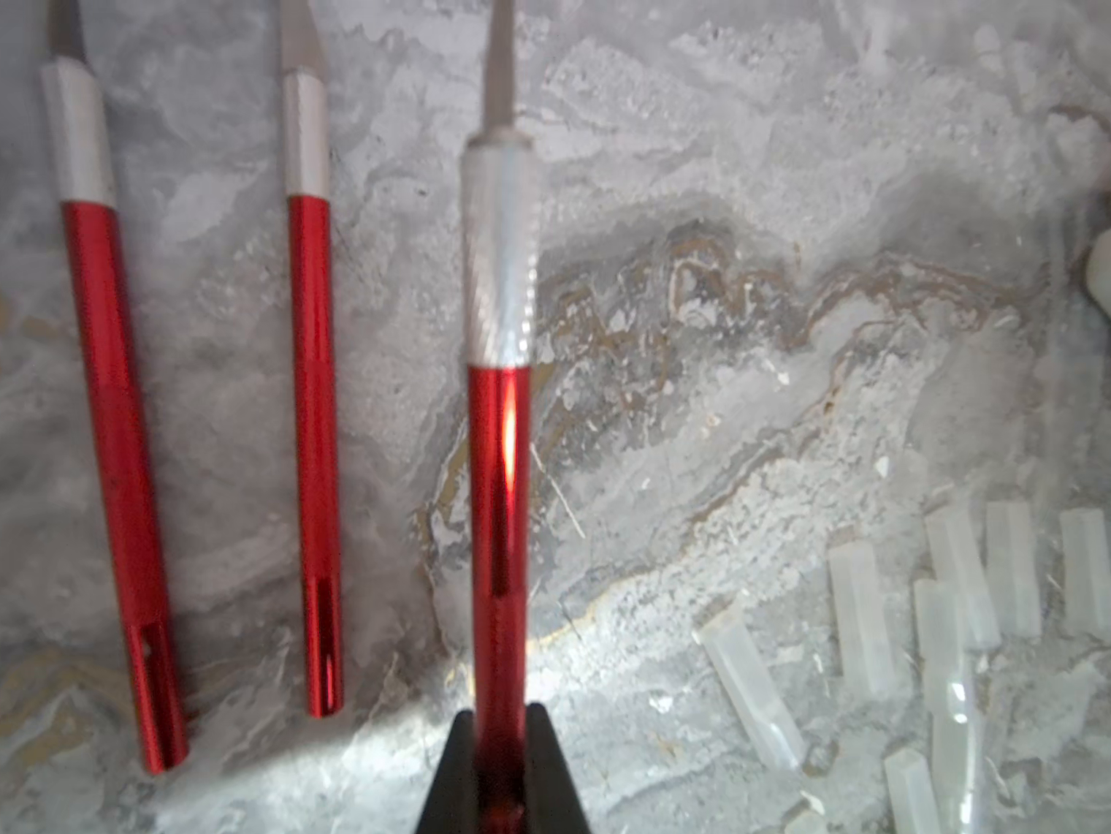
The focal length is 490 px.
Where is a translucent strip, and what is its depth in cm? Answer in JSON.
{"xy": [866, 653], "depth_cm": 15.1}
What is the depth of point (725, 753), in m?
0.138
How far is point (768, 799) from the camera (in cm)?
14.4
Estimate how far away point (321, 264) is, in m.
0.092
